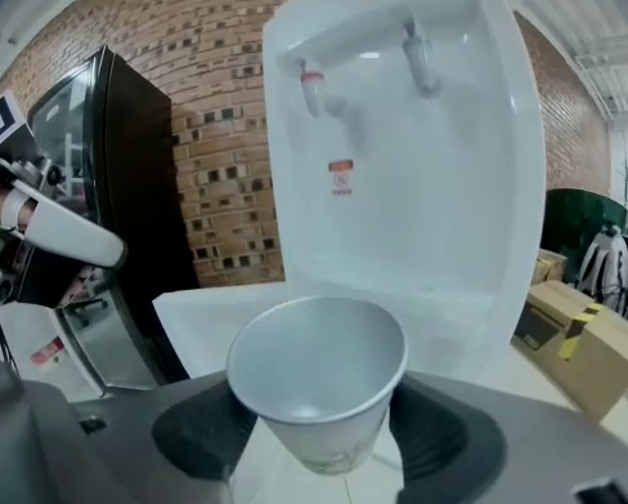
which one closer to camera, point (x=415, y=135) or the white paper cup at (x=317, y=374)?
The white paper cup at (x=317, y=374).

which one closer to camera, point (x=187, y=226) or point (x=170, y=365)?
Point (x=170, y=365).

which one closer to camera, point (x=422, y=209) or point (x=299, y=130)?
Point (x=422, y=209).

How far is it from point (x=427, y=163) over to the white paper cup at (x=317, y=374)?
~189 mm.

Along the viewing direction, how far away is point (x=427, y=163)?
~153 mm.

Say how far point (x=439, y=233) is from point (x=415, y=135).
~96 mm.

